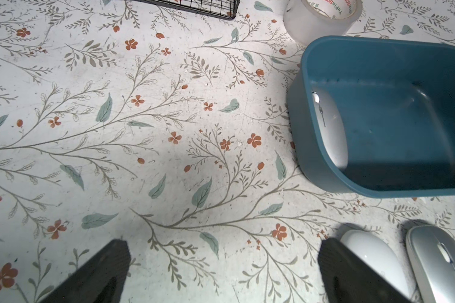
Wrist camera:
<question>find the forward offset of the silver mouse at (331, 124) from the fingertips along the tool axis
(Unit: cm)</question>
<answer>14.0</answer>
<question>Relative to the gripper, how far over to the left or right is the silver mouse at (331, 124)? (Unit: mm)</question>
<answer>120 right</answer>
